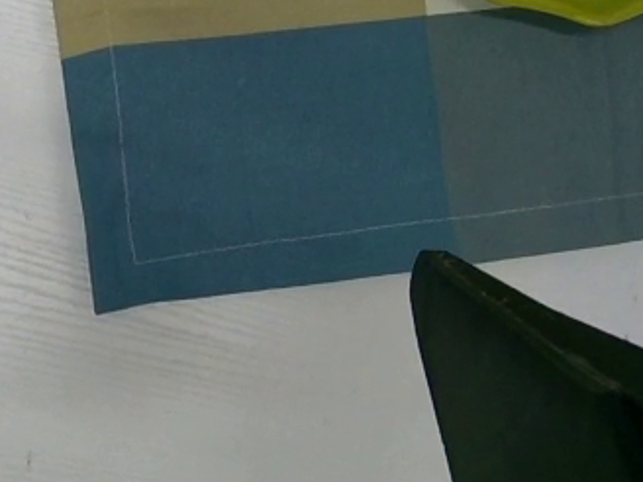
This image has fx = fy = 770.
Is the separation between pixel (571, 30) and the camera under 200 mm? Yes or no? No.
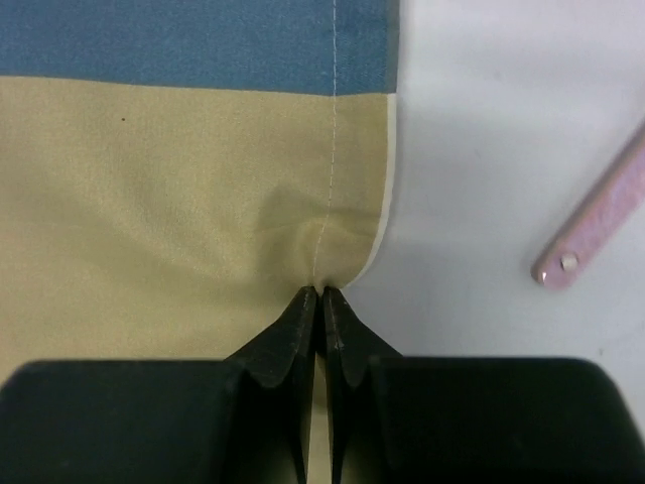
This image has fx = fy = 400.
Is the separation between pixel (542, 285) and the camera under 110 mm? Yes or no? No.
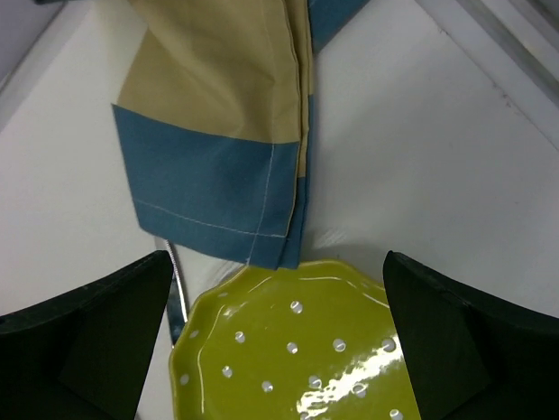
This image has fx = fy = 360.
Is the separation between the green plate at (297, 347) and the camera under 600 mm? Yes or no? Yes.
